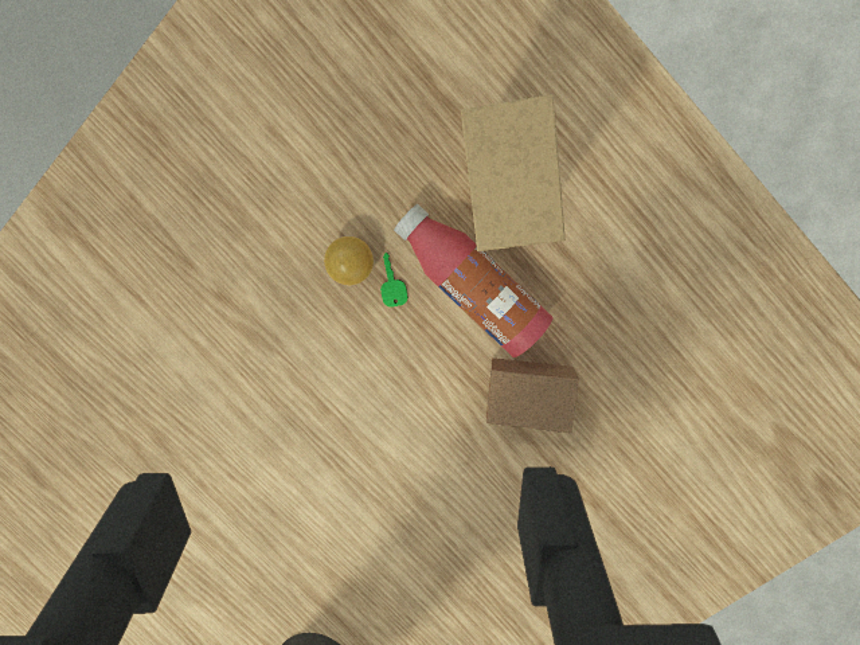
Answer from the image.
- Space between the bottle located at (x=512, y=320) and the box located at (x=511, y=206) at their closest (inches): 0.4
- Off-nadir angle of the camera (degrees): 14
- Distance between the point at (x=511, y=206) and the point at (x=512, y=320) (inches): 6.7
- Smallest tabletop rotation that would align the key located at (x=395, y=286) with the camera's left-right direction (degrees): 79
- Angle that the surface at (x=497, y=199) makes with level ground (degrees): 0
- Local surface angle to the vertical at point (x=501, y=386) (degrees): 90
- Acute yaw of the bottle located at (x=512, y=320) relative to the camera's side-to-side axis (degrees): 43
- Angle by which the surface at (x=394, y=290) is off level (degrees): 0
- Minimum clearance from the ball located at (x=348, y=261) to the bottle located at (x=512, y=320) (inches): 1.1
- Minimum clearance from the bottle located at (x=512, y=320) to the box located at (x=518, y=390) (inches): 0.4
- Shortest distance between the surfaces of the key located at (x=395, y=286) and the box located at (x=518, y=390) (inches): 3.7
